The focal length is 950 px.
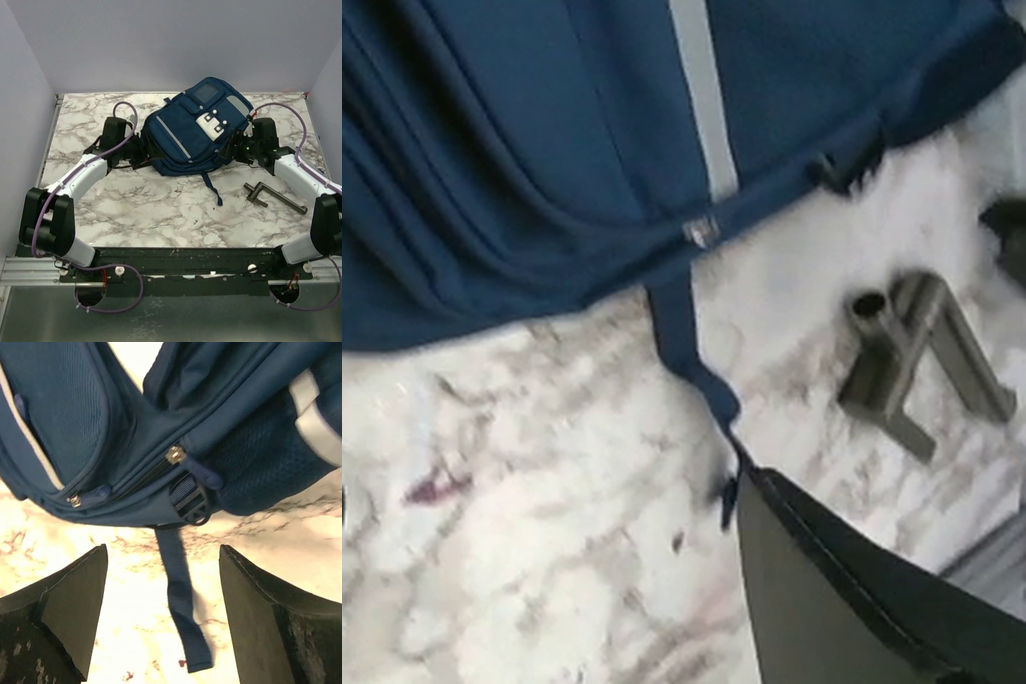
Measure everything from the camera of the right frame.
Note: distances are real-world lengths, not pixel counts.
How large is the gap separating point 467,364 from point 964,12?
183 mm

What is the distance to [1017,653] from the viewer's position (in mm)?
79

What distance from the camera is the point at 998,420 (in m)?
0.654

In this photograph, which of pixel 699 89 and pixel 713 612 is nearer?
pixel 699 89

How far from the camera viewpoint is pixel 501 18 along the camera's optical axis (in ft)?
0.611

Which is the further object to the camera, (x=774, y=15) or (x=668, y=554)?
(x=668, y=554)

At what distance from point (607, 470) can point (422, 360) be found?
0.109m

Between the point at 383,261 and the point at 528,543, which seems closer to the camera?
the point at 383,261

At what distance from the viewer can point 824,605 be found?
0.098 meters

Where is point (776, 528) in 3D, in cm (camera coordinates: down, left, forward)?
(2.4, -1.2, 12.1)

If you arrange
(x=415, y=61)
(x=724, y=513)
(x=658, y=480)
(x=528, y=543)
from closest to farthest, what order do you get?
(x=415, y=61)
(x=528, y=543)
(x=658, y=480)
(x=724, y=513)

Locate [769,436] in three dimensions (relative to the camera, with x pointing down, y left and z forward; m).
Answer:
(0.046, -0.040, 0.460)

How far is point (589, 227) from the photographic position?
0.760 ft

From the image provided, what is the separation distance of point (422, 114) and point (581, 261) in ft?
0.221

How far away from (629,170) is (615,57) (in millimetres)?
31

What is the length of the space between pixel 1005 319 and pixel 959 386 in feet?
0.219

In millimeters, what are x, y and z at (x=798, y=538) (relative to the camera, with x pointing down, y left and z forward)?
(23, -13, 112)

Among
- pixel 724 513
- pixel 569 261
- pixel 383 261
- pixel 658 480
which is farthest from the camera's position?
pixel 724 513

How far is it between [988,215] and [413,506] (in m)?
0.233

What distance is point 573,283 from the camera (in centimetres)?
26.5

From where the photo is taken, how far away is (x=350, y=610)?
28.4cm

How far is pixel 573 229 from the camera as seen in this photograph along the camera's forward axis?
23.1cm

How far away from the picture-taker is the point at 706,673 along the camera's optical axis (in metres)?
0.470
